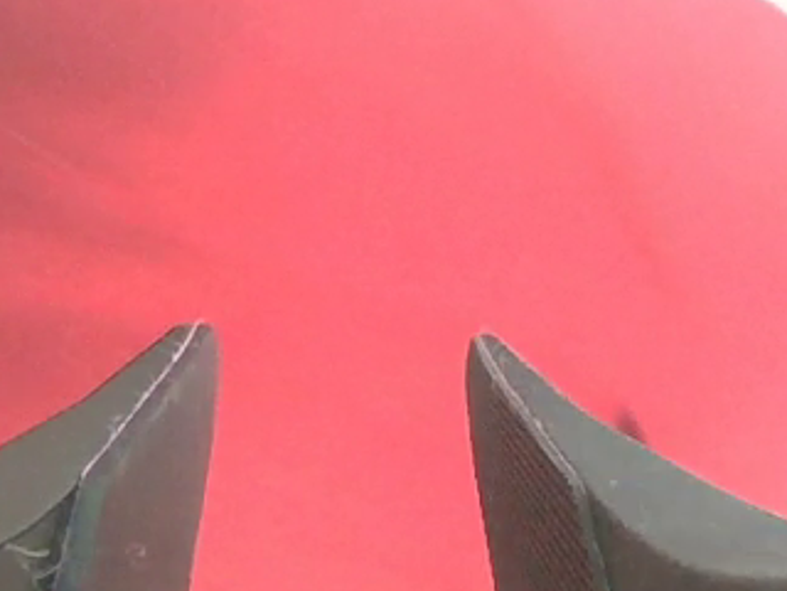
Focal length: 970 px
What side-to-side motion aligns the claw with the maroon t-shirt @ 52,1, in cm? I'd say 5.7 cm left.
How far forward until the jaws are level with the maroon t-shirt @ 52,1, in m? It's 0.076 m.
